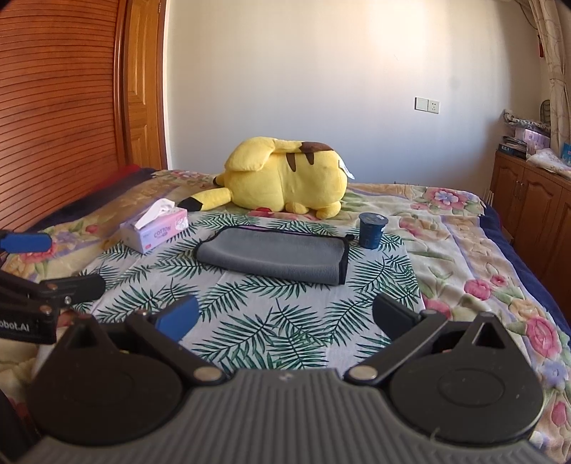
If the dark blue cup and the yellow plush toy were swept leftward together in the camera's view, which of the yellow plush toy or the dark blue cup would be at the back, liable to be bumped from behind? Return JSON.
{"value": "the dark blue cup"}

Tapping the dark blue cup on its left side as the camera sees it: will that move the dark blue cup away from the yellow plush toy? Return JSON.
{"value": "yes"}

